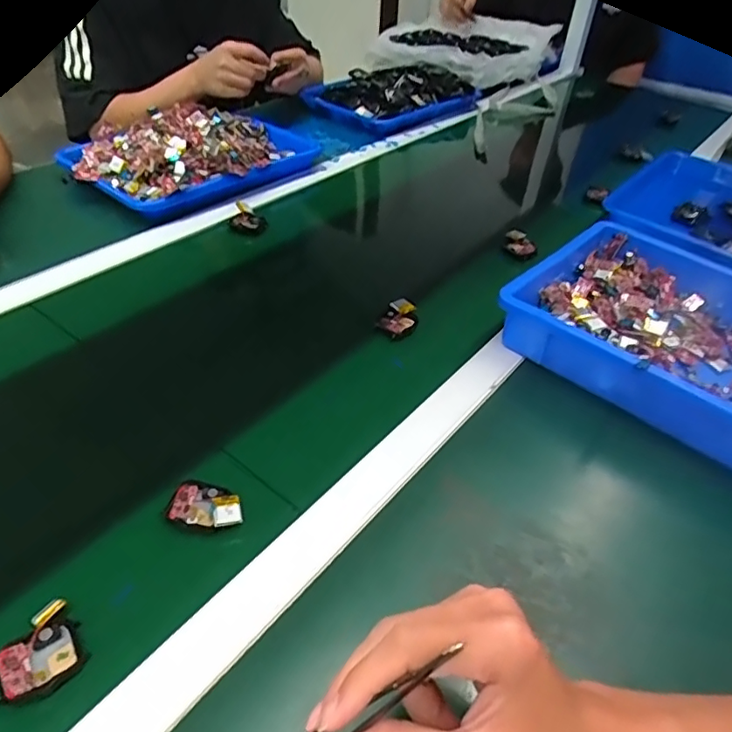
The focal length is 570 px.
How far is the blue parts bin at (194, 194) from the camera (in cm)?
85.5
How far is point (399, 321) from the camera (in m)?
0.600
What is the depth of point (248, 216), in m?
0.755
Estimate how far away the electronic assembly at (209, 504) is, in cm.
42.1
